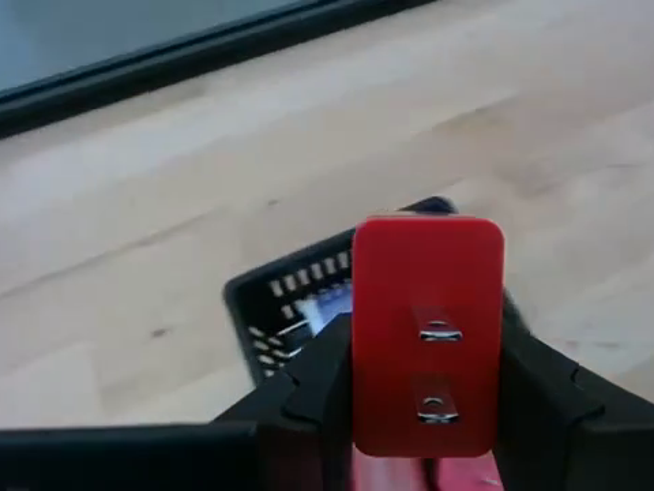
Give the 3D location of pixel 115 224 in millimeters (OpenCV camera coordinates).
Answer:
(-128, -13, 282)

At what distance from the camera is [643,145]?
275 mm

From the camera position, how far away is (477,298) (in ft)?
0.272

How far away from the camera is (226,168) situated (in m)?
0.294

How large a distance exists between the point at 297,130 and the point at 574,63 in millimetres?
210

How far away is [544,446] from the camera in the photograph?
0.216 feet

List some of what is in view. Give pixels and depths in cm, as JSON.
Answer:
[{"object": "flat red block", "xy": [428, 334], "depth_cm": 8.3}]

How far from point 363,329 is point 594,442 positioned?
44 mm

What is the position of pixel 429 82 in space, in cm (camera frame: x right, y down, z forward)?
(7.4, -11.7, 31.3)

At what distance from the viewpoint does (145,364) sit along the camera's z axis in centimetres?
24.3

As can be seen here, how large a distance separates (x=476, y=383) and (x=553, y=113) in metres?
0.271

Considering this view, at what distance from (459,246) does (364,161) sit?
0.698 feet

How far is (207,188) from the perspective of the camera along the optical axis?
288mm

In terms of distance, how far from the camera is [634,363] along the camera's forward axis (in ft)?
0.717

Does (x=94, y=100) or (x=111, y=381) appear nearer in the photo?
(x=111, y=381)

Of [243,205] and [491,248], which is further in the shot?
[243,205]

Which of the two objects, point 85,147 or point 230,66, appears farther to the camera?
point 230,66

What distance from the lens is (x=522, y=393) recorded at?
7.3cm
